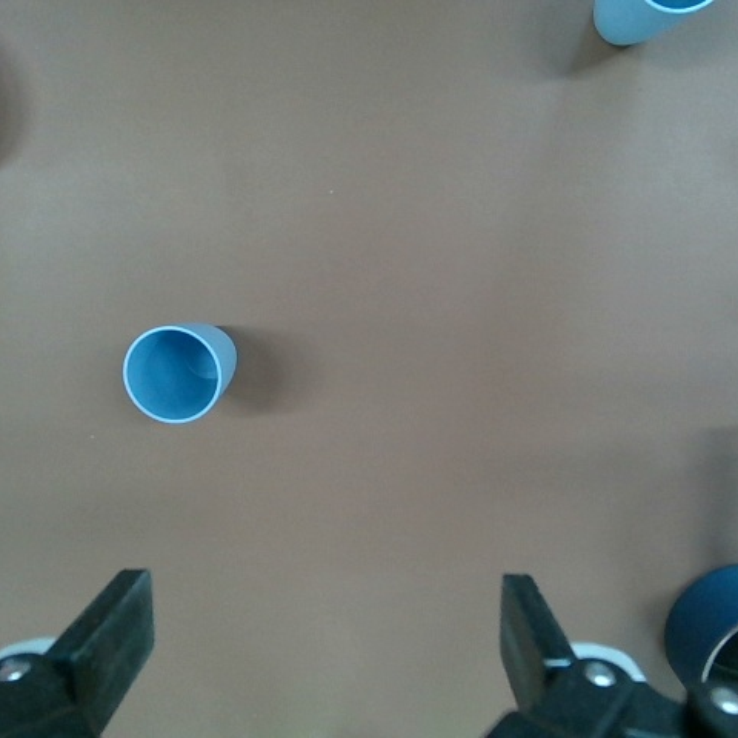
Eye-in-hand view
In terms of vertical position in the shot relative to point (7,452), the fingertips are further down.
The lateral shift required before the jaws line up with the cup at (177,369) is 167 millimeters to the left.
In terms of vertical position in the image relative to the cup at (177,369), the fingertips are further down.
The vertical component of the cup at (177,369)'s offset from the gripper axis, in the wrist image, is 15 millimeters up.
